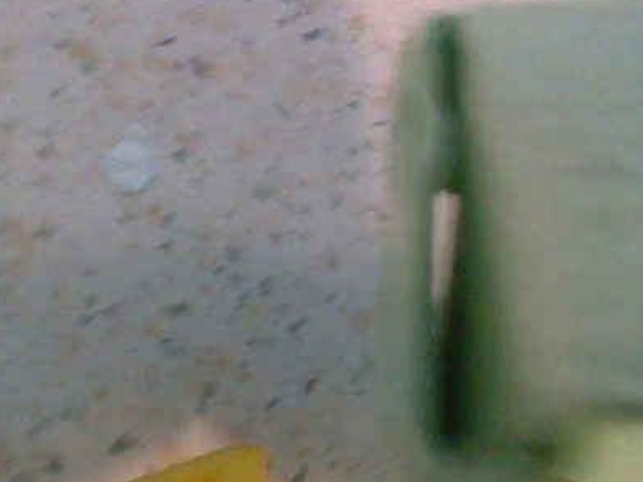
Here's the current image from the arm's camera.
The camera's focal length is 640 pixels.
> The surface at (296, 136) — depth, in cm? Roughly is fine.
Roughly 11 cm.
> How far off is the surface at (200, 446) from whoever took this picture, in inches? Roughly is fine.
Roughly 4 in.
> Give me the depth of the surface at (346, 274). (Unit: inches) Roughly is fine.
Roughly 4 in.
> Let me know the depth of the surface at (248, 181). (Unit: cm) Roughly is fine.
Roughly 10 cm.
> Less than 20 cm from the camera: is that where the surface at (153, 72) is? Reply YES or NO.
YES.
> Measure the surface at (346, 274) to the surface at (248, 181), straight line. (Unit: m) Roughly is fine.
Roughly 0.02 m.
